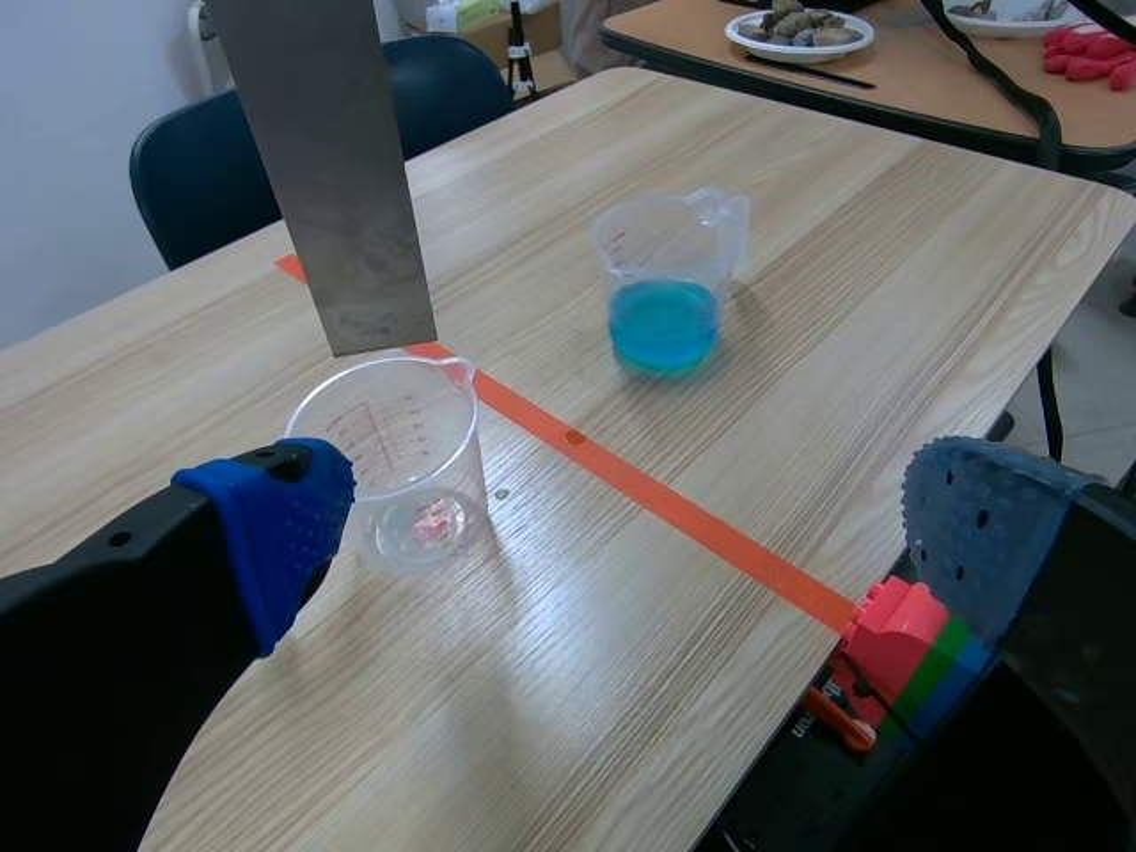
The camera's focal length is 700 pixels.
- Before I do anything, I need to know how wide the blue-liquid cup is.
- 7.9 cm.
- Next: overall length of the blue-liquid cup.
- 11.3 cm.
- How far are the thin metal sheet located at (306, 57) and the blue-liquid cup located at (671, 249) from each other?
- 32.9 cm.
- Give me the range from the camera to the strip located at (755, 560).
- 36.5 cm.
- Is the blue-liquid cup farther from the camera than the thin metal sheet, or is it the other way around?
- The blue-liquid cup.
